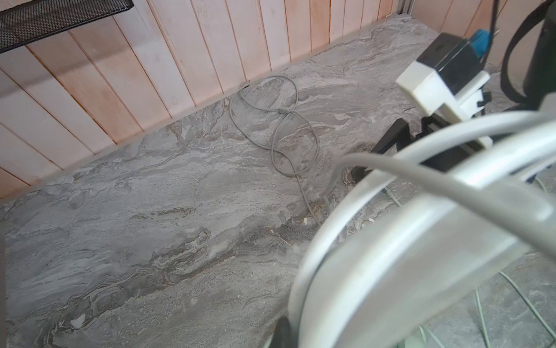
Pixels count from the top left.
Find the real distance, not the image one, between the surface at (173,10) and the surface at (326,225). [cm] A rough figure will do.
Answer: 58 centimetres.
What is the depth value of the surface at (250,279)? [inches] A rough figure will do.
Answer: 16 inches.
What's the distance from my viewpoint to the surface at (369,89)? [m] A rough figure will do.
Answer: 0.60 metres.
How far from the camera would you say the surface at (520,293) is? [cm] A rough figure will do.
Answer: 33 centimetres.
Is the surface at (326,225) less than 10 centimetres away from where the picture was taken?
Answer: Yep.
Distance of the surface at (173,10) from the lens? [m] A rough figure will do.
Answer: 0.52 metres.
